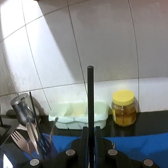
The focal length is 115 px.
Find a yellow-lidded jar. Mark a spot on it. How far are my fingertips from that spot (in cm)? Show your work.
Where the fingertips would meet: at (93, 131), depth ≈ 12.9 cm
Yellow-lidded jar: at (123, 108), depth ≈ 36.0 cm
Forward = object depth - fingertip depth = 36.0 - 12.9 = 23.1 cm
Right of the fingertips ≈ 10.0 cm
Down from the fingertips ≈ -0.9 cm
Straight-line distance = sqrt(forward^2 + right^2 + down^2) = sqrt(23.1^2 + 10.0^2 + (-0.9)^2) = 25.2 cm
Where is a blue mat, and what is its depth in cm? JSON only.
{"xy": [157, 148], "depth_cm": 28.0}
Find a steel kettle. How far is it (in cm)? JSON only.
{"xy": [21, 110], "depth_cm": 43.2}
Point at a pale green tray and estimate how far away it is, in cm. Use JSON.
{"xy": [78, 116], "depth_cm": 39.1}
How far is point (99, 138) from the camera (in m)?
0.097
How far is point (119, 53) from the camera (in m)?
0.350
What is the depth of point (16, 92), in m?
0.525
